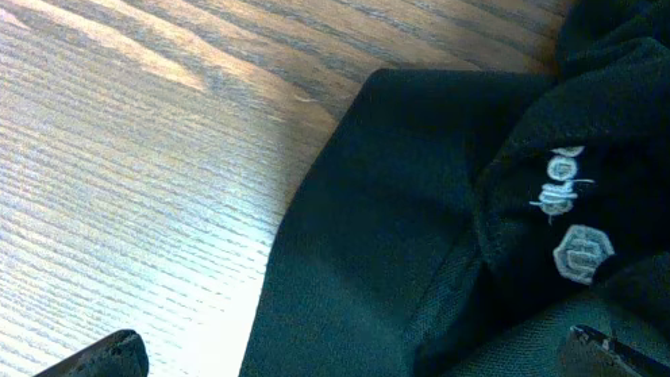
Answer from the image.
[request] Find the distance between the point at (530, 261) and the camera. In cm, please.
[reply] 13.3 cm
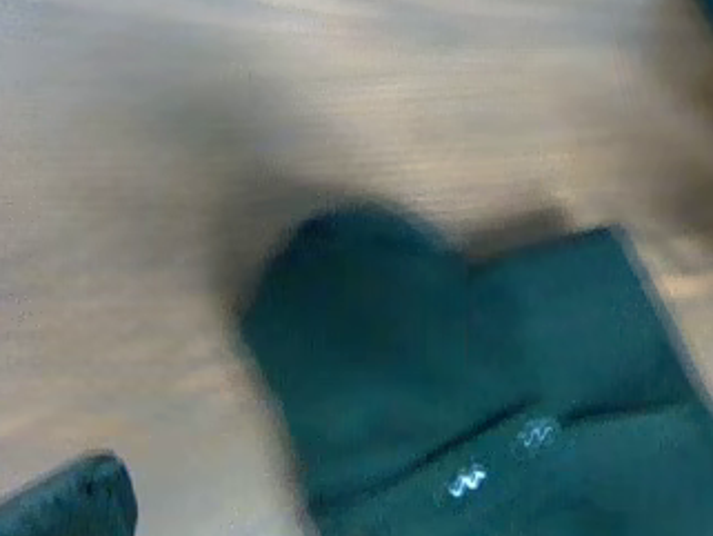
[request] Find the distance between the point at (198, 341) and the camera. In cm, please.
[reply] 35.4 cm
